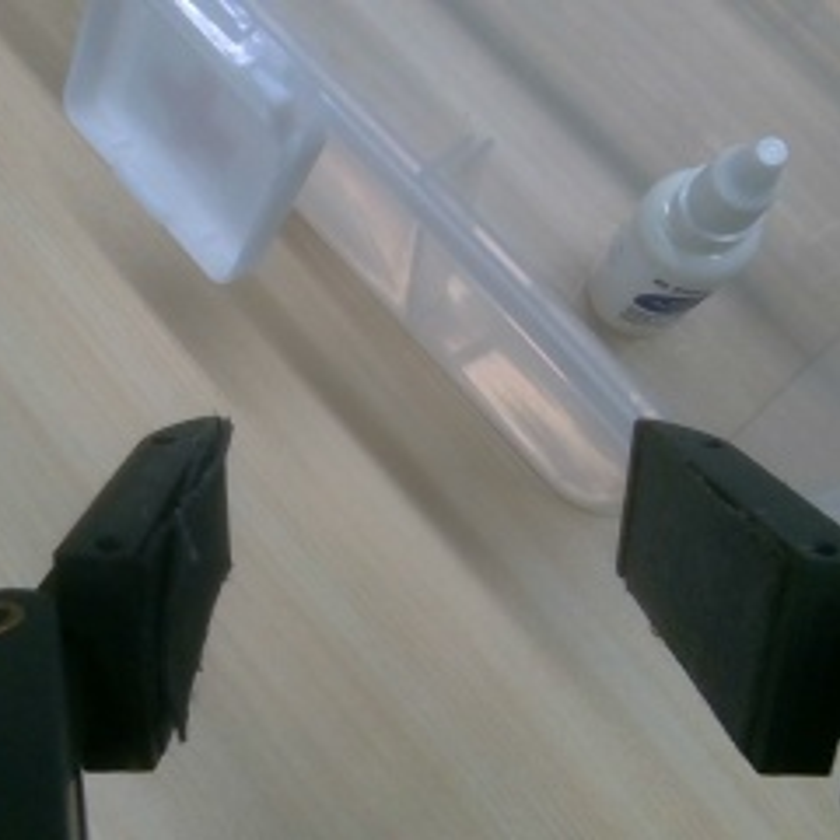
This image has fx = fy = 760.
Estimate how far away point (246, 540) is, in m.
0.230
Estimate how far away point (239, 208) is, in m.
0.179
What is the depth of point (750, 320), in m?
0.240
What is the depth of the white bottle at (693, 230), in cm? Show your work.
Real span ≈ 2.9 cm
Edges: (649, 198), (744, 269)
Span in pixels = √((744 - 649)² + (269 - 198)²) = 119 px
Depth = focal length · real span / span in pixels = 760 · 2.9 / 119 = 18.5 cm
